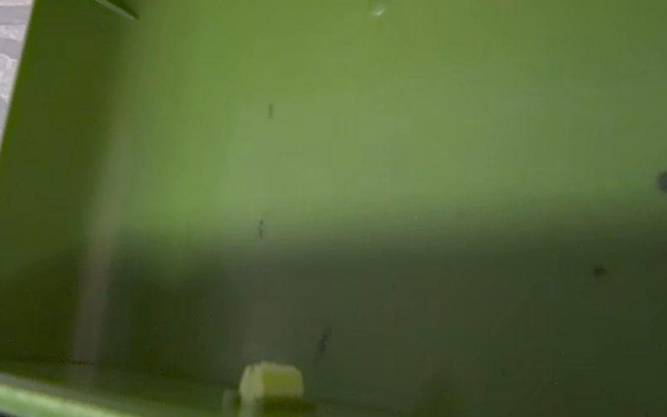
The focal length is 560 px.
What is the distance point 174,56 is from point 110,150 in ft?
0.106

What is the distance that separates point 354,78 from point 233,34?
0.042 m

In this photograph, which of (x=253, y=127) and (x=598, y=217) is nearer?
(x=598, y=217)

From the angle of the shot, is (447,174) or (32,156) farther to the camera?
(32,156)

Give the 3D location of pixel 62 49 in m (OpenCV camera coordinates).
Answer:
(-0.077, -0.042, 0.146)

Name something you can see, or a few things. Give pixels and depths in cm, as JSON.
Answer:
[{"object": "drawer", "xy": [515, 154], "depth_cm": 9.6}]

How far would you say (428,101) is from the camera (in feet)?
0.345

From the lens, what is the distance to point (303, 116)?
0.121 metres

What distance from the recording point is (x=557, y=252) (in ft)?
0.302

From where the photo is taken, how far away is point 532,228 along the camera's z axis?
3.71 inches

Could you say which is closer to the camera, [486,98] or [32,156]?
[486,98]

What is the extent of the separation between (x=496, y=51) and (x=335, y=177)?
3.8 cm

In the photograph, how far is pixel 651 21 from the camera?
0.284 ft

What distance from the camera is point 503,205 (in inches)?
3.81

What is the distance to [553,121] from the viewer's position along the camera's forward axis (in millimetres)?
93

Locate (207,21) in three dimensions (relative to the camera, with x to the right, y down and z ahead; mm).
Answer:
(-35, -48, 146)

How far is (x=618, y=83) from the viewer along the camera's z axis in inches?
3.47

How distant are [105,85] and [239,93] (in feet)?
0.160
